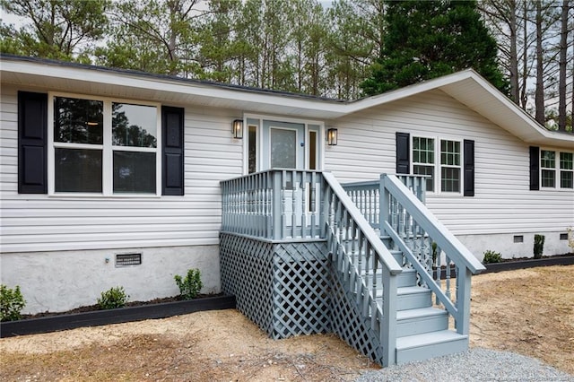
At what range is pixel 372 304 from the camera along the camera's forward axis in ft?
11.7

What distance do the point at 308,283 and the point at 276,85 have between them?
12.3 meters

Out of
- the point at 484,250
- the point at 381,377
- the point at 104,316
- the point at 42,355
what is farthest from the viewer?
the point at 484,250

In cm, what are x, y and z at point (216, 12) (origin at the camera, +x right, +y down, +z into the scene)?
(-256, -651, 1383)

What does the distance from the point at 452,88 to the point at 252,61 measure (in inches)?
351

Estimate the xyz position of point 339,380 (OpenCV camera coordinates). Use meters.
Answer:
(0.45, 1.61, 3.23)

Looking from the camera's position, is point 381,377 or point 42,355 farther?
point 42,355

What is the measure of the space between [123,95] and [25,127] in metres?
1.25

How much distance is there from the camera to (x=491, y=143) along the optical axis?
8477 millimetres

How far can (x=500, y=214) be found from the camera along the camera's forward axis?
857 centimetres

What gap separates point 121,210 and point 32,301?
1.55 m

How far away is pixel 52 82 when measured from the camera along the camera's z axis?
4730 mm

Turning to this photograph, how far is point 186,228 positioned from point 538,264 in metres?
7.69

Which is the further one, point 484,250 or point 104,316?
point 484,250

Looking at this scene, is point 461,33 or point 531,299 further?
point 461,33

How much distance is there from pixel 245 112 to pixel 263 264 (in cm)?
275

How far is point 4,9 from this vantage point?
1118 centimetres

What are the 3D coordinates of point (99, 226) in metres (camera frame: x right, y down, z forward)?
(-2.57, 0.48, 5.19)

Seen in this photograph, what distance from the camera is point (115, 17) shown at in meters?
12.6

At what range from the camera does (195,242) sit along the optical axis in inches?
227

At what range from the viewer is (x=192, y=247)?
18.8ft

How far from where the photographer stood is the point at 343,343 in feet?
13.3

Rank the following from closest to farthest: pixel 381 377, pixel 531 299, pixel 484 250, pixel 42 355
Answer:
pixel 381 377
pixel 42 355
pixel 531 299
pixel 484 250
